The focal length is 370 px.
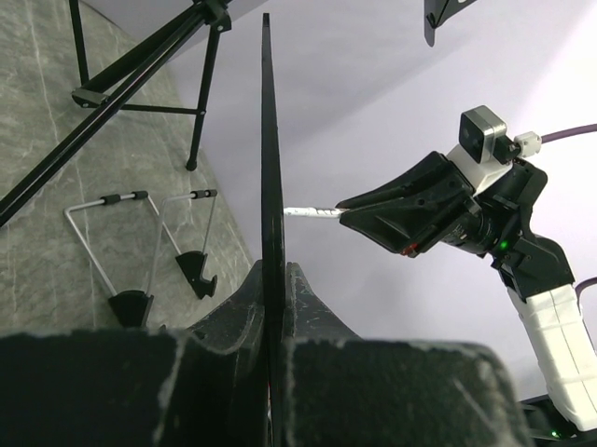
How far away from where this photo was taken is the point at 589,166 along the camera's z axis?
69.2 centimetres

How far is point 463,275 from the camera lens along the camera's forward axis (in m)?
0.747

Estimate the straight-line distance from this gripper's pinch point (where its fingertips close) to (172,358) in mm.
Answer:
115

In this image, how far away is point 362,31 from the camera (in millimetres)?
746

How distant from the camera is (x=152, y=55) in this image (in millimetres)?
347

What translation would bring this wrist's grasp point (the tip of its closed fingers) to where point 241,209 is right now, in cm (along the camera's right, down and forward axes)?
(-11.9, -5.5, 67.0)

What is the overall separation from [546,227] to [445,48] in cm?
40.7

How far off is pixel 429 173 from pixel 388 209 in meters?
0.059

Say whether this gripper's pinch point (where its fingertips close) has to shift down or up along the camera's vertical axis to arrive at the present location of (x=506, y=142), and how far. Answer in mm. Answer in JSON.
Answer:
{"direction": "up", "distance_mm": 94}

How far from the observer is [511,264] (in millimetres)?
415

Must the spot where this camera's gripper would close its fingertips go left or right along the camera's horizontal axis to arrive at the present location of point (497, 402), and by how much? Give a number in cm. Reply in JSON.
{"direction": "right", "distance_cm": 2.4}

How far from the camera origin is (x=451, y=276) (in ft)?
2.465

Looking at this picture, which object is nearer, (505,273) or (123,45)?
(505,273)

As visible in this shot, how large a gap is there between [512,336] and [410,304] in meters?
0.211

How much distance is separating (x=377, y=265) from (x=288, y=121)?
363mm

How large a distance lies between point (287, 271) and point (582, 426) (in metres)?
0.506

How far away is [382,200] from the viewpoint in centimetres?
37.5

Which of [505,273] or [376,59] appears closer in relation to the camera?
[505,273]

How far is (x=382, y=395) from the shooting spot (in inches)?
1.25

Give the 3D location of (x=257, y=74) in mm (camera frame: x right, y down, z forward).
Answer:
(-85, -331, 791)

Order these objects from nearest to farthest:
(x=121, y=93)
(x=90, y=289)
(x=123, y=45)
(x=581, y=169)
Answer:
1. (x=121, y=93)
2. (x=90, y=289)
3. (x=123, y=45)
4. (x=581, y=169)

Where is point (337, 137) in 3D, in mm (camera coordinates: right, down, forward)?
(85, -187, 771)

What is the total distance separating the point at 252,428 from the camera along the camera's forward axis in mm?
75

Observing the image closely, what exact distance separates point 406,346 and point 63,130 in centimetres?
48.9

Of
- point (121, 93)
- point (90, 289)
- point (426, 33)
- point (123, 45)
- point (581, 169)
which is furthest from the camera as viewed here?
point (581, 169)

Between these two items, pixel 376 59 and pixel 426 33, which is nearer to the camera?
pixel 426 33

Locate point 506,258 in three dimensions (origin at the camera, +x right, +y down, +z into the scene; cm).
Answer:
(23.9, 3.7, 41.4)
